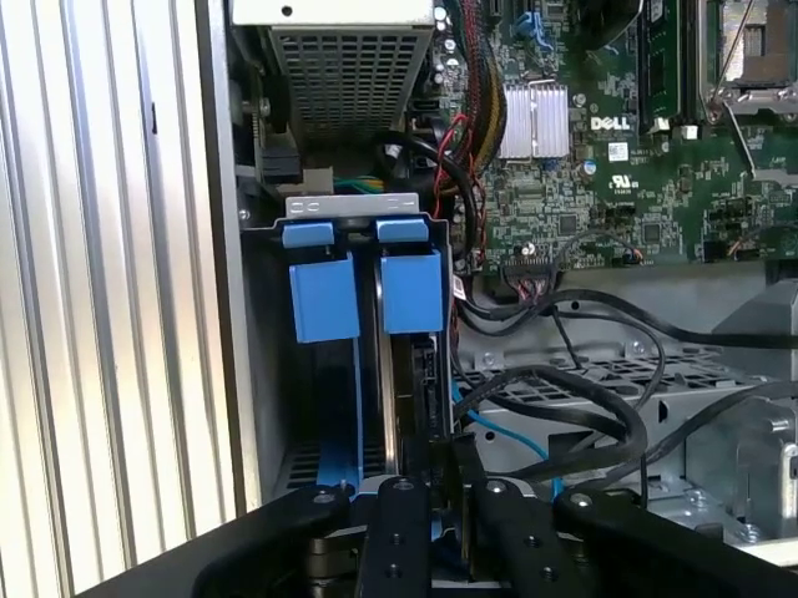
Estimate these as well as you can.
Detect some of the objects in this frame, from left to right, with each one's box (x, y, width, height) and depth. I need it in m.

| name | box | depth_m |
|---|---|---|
| silver heat sink | [233, 0, 201, 141] | 0.181 |
| black cable | [374, 131, 105, 124] | 0.236 |
| black cable | [454, 365, 193, 116] | 0.182 |
| black cable | [460, 289, 338, 60] | 0.315 |
| green motherboard | [484, 0, 314, 274] | 0.325 |
| black cable | [489, 395, 138, 46] | 0.210 |
| silver heat sink | [499, 85, 72, 74] | 0.300 |
| black cable | [550, 229, 88, 59] | 0.314 |

